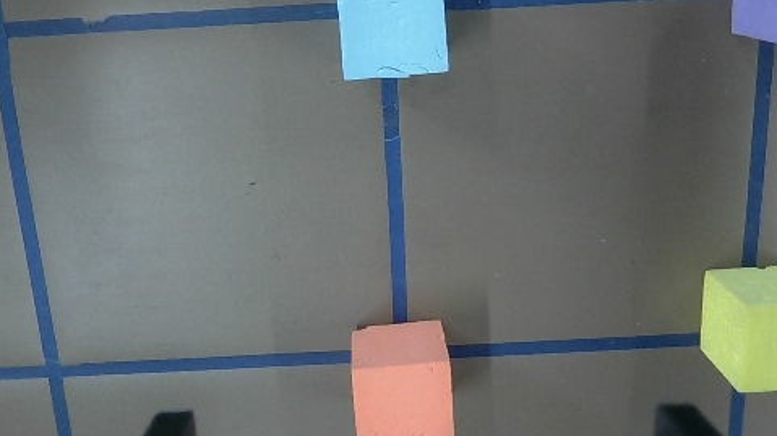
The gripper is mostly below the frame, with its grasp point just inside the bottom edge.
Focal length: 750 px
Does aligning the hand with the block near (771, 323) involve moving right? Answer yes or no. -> yes
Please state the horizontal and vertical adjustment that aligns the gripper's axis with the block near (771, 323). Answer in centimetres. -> 23.0 to the right / 7.6 down
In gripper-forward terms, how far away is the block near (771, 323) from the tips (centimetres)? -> 28.5
